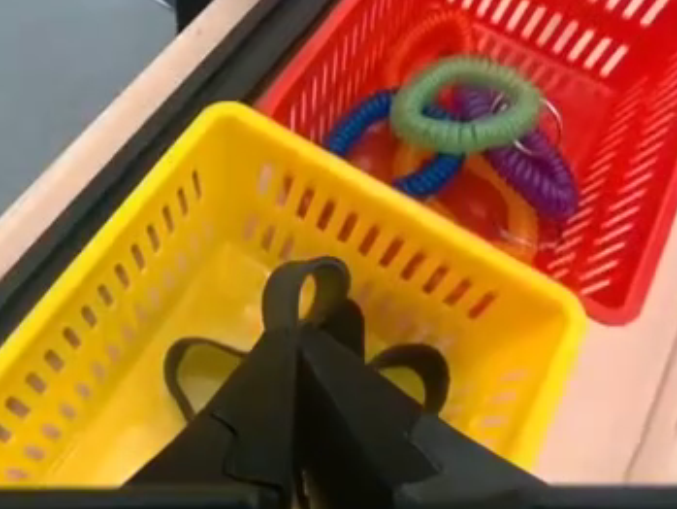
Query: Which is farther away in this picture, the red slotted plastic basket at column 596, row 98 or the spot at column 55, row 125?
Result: the spot at column 55, row 125
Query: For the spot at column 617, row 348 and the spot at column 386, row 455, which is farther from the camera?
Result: the spot at column 617, row 348
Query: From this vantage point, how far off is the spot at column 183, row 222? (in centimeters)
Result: 18.2 cm
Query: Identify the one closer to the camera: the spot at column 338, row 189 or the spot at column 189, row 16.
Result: the spot at column 338, row 189
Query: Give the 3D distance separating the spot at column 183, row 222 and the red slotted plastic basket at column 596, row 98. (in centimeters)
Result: 18.4 cm
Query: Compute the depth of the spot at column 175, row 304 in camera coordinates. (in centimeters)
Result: 20.0 cm
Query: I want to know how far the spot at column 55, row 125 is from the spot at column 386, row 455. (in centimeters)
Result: 114.5 cm
